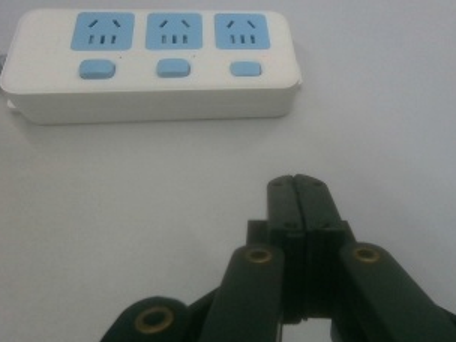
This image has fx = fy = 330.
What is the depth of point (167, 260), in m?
0.168
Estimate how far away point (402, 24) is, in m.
0.275
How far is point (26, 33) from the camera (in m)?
0.192
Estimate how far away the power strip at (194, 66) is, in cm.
18.8
